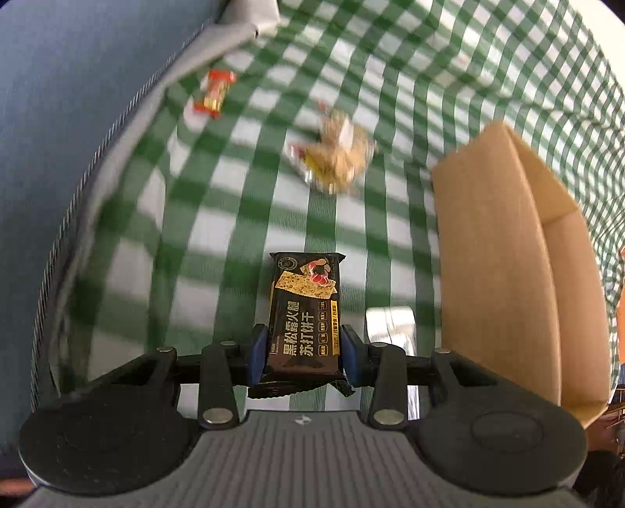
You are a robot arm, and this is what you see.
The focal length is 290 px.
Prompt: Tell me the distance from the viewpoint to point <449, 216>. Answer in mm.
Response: 310 millimeters

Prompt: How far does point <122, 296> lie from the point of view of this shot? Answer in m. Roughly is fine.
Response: 0.15 meters

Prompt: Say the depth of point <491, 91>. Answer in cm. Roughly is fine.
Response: 41 centimeters

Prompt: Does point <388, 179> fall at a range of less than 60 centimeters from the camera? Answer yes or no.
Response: yes

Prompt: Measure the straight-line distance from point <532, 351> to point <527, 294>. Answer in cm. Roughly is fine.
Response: 5 centimeters

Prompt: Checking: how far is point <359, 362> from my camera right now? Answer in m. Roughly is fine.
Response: 0.09 meters

